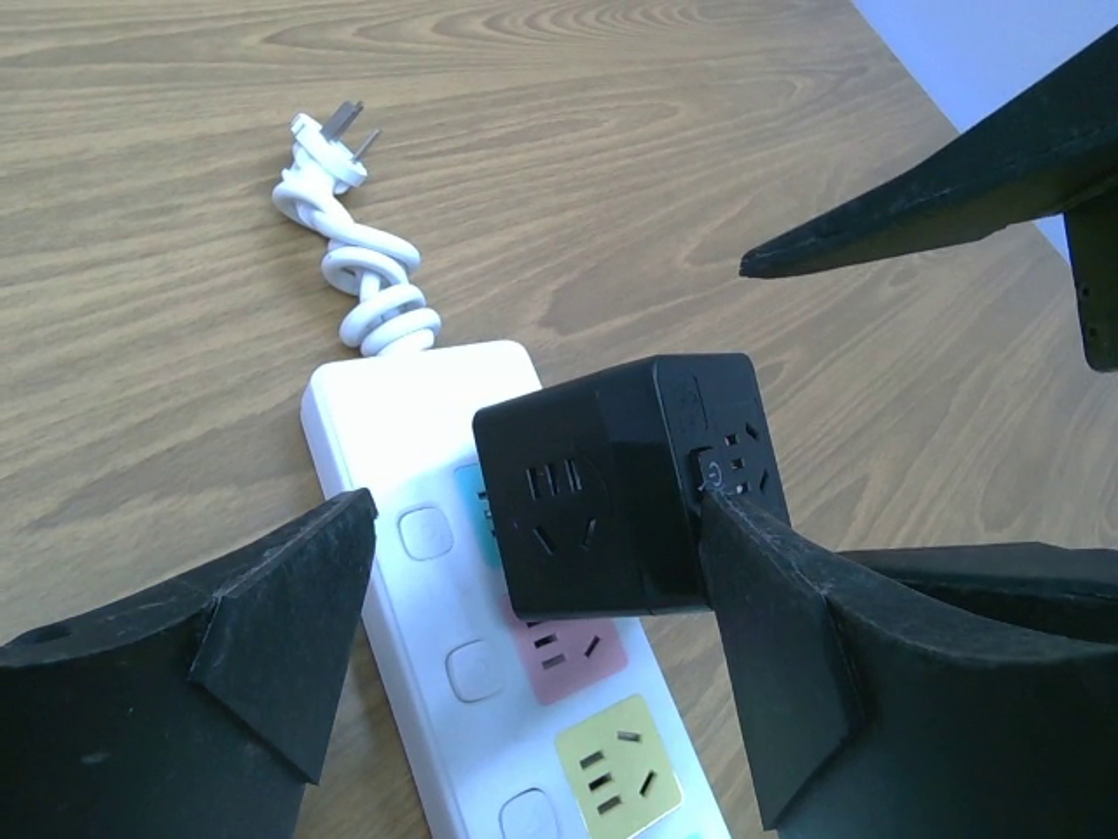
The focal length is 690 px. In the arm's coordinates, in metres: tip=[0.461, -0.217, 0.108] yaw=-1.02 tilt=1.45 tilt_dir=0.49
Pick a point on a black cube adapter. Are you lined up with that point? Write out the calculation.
Black cube adapter: pixel (600, 464)
Spot straight below the gripper: (453, 587)
Offset right in the image ≈ 0.016 m
Offset up in the image ≈ 0.013 m
Image right, in the arm's axes = (cos(yaw), sin(yaw)) = (cos(-1.02), sin(-1.02)) = (0.523, -0.852)
Image up, in the arm's axes = (-sin(yaw), cos(yaw)) = (0.852, 0.523)
Move = offset right * image right + offset up * image up = 0.016 * (0.523, -0.852) + 0.013 * (0.852, 0.523) = (0.019, -0.007) m
Goal = tip + move = (0.461, -0.217) + (0.019, -0.007) = (0.480, -0.224) m
Distance to move = sqrt(0.019^2 + (-0.007)^2) = 0.02025 m
Lined up (within 0.02 m)? 0.02025 >= 0.02, so no
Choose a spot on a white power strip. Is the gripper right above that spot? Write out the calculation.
White power strip: pixel (542, 729)
Spot straight below the gripper: (453, 587)
Offset right in the image ≈ 0.029 m
Offset up in the image ≈ -0.037 m
Image right, in the arm's axes = (cos(yaw), sin(yaw)) = (cos(-1.02), sin(-1.02)) = (0.523, -0.852)
Image up, in the arm's axes = (-sin(yaw), cos(yaw)) = (0.852, 0.523)
Move = offset right * image right + offset up * image up = 0.029 * (0.523, -0.852) + (-0.037) * (0.852, 0.523) = (-0.016, -0.044) m
Goal = tip + move = (0.461, -0.217) + (-0.016, -0.044) = (0.445, -0.261) m
Distance to move = sqrt((-0.016)^2 + (-0.044)^2) = 0.047 m
Lined up (within 0.02 m)? 0.047 >= 0.02, so no
